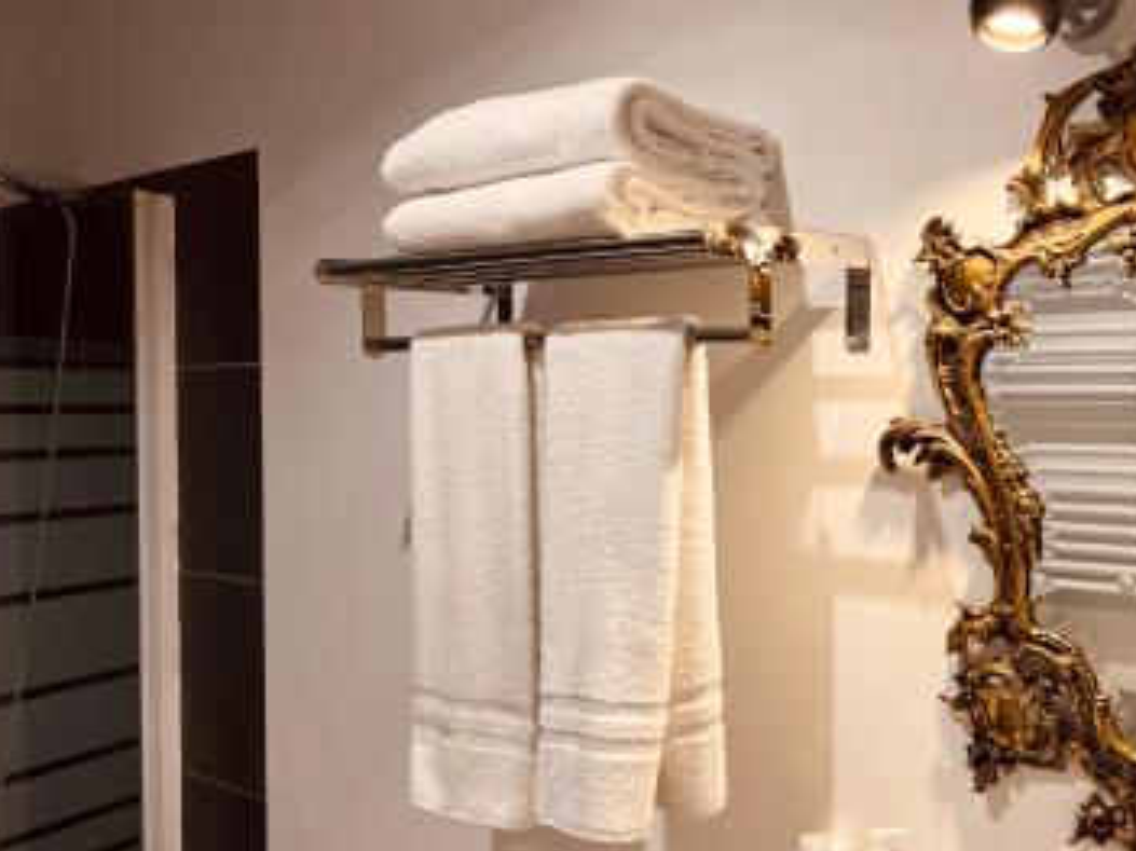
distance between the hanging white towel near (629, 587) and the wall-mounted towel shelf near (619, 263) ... 33cm.
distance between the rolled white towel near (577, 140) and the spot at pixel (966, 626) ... 62cm.
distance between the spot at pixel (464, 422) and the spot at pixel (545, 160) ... 30cm.
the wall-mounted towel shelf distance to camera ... 172cm.
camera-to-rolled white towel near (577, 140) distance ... 167cm.
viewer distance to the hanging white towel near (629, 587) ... 167cm.
